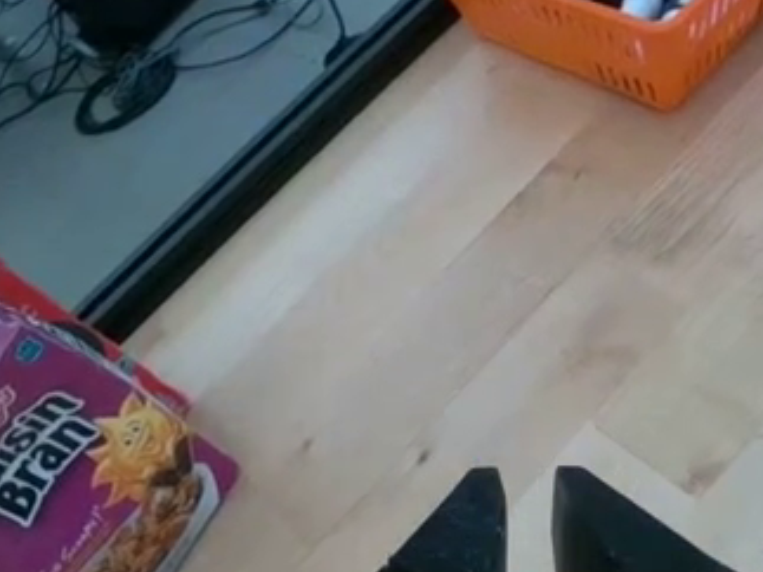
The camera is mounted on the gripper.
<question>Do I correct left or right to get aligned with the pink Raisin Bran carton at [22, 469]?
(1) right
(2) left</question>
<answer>2</answer>
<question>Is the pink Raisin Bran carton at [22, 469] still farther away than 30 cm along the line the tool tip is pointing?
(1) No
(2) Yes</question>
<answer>1</answer>
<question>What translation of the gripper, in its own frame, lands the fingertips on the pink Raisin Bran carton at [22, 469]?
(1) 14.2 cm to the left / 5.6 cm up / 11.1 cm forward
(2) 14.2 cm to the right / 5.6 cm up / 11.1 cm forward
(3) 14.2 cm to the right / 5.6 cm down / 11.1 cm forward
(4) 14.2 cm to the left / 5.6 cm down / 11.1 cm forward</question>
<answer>4</answer>
